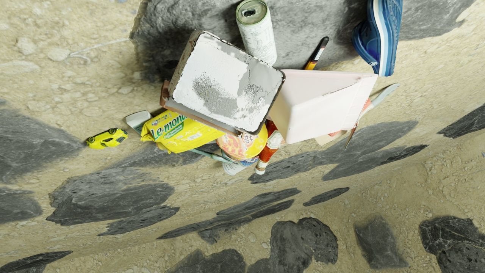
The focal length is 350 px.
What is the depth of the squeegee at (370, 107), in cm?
109.1
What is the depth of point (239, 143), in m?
0.938
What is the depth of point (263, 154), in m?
1.085
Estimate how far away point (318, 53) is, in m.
0.797
